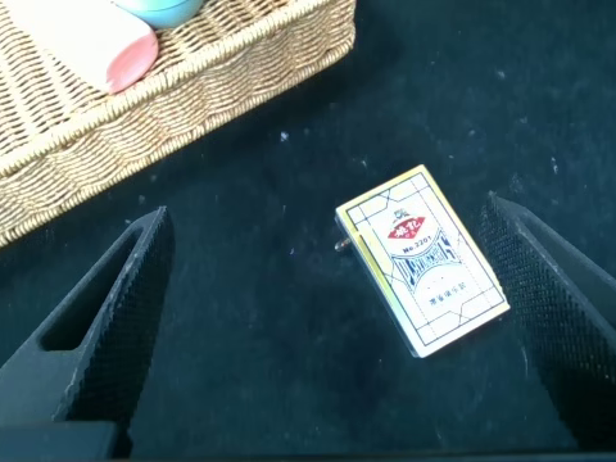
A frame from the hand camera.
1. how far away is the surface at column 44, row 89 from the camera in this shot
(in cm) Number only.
28.1
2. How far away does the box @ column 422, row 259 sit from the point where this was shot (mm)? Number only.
239
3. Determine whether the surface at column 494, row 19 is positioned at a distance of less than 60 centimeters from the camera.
yep
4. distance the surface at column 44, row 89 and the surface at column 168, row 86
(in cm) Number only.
13.0
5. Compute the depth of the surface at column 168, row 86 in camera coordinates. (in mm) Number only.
217
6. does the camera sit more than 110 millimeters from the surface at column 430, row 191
yep
